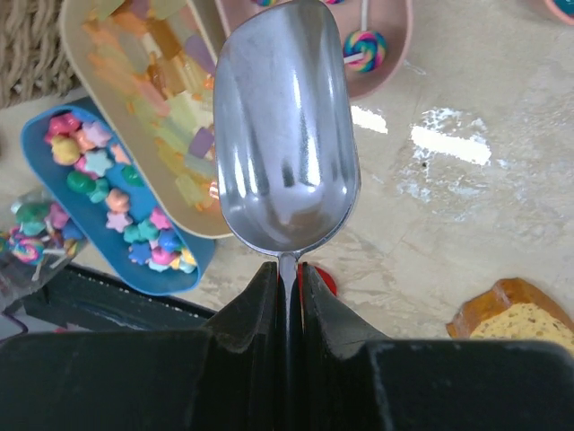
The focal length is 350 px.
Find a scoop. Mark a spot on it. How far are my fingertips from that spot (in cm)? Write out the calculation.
Where the fingertips would meet: at (290, 263), depth ≈ 14.9 cm
Scoop: at (288, 162), depth ≈ 12.9 cm
Ahead = object depth − fingertip depth = 12.9 − 14.9 = -2.0 cm
Right of the fingertips ≈ -0.1 cm
Down from the fingertips ≈ -3.9 cm
Straight-line distance = √(ahead² + right² + down²) = √((-2.0)² + (-0.1)² + (-3.9)²) = 4.4 cm
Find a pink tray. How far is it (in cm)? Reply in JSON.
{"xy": [389, 15], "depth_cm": 21.1}
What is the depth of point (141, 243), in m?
0.353
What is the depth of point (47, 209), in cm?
31.3
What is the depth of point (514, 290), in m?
0.294
